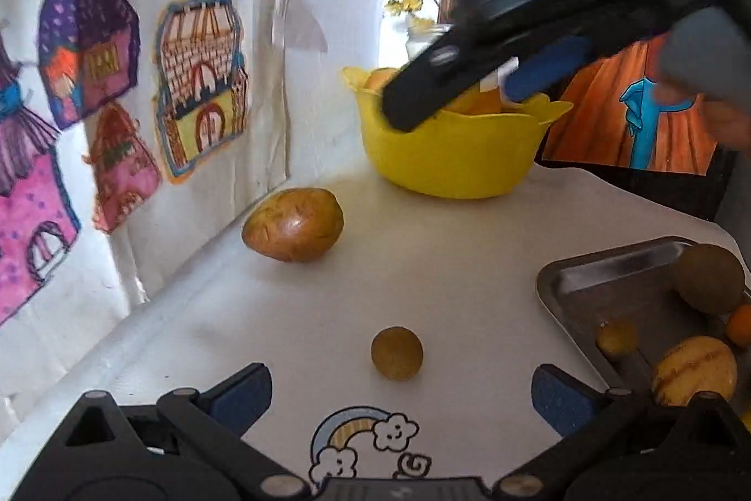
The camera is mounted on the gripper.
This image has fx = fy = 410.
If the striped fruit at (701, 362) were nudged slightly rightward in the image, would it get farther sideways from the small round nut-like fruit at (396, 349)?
Yes
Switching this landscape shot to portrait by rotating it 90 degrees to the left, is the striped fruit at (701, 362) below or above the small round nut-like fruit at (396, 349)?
Above
